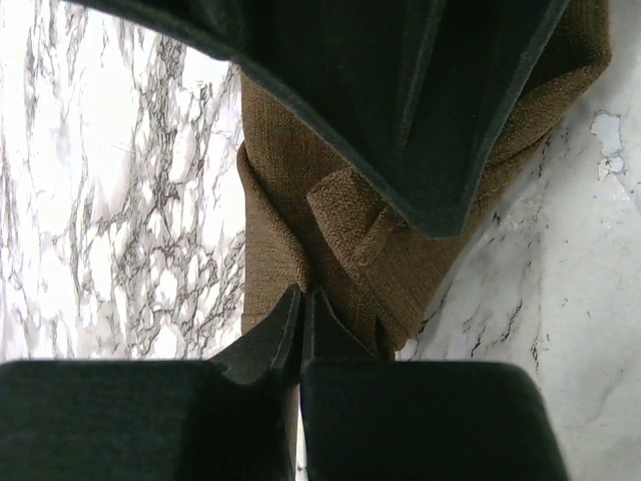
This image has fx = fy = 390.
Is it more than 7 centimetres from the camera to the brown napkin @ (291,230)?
yes
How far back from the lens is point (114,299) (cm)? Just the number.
32
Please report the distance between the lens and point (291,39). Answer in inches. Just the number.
3
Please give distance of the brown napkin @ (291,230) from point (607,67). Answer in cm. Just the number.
12
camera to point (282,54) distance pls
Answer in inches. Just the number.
3
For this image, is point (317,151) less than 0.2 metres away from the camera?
yes
